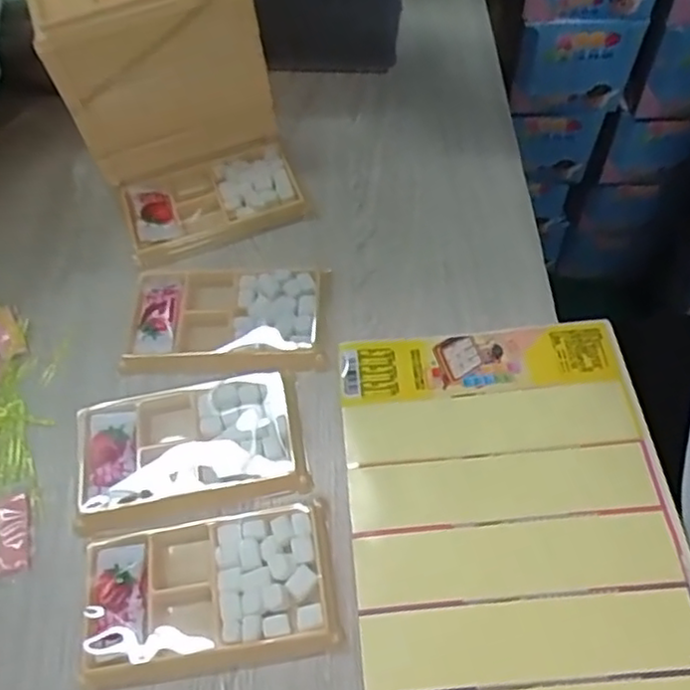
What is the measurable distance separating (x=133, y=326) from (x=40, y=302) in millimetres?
75

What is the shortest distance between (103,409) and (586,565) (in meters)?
0.293

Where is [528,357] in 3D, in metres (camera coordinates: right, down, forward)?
(0.114, 0.008, 0.419)

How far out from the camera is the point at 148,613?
0.354m

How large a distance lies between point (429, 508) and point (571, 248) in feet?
2.924

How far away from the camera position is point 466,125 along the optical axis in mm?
534

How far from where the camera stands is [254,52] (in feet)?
1.610

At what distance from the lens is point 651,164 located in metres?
0.970

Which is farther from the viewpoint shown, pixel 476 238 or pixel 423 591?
pixel 476 238

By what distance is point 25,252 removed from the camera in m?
0.497

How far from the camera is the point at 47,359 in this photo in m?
0.452

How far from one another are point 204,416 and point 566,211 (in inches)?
34.52

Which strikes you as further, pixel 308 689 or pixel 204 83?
pixel 204 83

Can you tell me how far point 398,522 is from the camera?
1.211 feet

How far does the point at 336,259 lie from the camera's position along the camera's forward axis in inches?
18.62

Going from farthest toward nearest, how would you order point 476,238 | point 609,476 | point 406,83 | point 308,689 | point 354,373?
1. point 406,83
2. point 476,238
3. point 354,373
4. point 609,476
5. point 308,689

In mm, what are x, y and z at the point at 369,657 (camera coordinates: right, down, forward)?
(12, 157, 336)

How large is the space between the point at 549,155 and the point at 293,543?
2.623 feet

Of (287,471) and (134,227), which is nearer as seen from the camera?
(287,471)

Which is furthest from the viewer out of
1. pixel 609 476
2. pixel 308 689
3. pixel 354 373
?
pixel 354 373

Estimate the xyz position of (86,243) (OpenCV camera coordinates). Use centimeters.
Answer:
(-19.1, -7.5, 49.5)

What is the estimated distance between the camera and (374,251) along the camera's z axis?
0.479 meters

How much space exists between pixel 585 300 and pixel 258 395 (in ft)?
3.000
